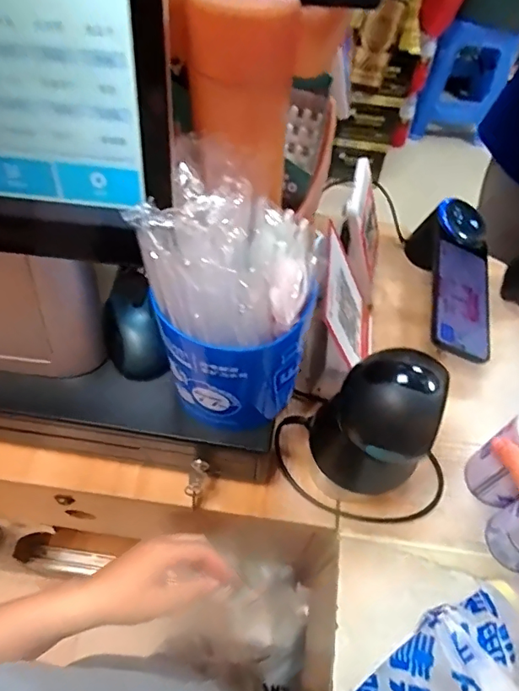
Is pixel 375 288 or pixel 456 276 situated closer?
pixel 456 276

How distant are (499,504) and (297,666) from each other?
1.232ft

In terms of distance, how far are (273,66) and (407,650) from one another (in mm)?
393

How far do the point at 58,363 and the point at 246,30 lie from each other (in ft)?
1.094

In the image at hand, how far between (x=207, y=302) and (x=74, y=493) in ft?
1.095

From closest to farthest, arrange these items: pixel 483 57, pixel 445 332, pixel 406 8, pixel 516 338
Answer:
pixel 445 332 → pixel 516 338 → pixel 406 8 → pixel 483 57

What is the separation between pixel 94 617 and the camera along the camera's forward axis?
0.380 m

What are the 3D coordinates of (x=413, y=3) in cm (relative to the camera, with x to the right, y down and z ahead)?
(46.4, -102.3, 167.8)

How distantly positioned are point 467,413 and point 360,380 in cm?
23.5

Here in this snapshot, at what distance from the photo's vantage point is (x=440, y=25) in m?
1.906

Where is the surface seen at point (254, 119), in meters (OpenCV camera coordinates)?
(-0.003, -0.125, 0.302)

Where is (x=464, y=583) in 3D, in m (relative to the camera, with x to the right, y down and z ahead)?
(0.201, 0.233, 0.477)

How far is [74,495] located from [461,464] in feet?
1.394

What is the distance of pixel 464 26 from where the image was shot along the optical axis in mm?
2141

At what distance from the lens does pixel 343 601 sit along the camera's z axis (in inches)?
18.51

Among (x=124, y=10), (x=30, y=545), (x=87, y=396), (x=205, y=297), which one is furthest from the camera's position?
(x=30, y=545)

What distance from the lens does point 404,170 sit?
6.515ft

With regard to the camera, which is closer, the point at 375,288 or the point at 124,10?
the point at 124,10

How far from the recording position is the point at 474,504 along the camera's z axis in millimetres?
529

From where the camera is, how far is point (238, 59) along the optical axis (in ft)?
0.894

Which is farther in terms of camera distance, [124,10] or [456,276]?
[456,276]

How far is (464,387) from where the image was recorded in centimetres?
59.8

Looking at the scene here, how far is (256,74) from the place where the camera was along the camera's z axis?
281 millimetres
